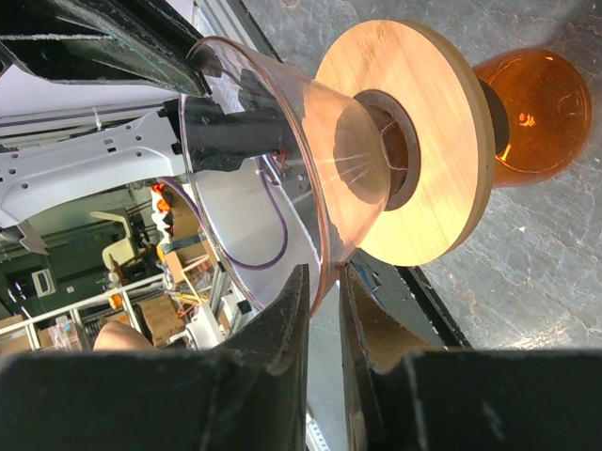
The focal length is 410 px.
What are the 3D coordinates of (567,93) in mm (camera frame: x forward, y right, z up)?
(237, 165, 82)

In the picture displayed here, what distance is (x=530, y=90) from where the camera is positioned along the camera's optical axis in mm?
254

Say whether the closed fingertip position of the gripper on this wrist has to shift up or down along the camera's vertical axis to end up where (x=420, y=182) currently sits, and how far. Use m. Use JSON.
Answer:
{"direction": "up", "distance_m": 0.037}

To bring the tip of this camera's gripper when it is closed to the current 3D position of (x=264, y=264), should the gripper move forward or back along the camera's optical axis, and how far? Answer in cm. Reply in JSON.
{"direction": "forward", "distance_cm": 3.8}

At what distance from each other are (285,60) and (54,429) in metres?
0.526

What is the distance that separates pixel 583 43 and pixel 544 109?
0.137ft

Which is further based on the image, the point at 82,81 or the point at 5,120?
the point at 5,120

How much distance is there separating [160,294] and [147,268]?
890 mm

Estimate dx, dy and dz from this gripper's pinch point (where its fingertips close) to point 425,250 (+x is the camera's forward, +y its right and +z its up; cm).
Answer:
(4.0, 5.0, 0.6)

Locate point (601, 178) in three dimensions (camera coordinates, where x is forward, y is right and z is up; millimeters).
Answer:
(238, 188, 29)

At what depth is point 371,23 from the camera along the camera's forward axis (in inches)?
7.03

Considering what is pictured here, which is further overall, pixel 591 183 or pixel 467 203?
pixel 591 183

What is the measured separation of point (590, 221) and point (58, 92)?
794mm

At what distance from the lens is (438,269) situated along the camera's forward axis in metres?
0.382

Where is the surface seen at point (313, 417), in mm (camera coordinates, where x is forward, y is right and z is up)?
(777, 26, -370)

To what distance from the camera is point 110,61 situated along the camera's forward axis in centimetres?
17.8

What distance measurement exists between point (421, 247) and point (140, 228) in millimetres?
5536

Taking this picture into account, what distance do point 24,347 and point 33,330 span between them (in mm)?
132

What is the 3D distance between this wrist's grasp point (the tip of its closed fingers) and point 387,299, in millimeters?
338

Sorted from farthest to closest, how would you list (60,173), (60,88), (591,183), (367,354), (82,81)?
(60,88), (60,173), (591,183), (82,81), (367,354)

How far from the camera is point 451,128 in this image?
15.7 cm

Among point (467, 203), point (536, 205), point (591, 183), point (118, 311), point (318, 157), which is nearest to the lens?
point (318, 157)

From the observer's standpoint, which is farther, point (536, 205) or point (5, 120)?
point (5, 120)

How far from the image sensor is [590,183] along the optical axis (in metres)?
0.244

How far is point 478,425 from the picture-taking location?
0.095ft

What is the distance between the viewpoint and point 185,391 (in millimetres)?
32

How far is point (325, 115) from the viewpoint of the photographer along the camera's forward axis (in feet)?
0.501
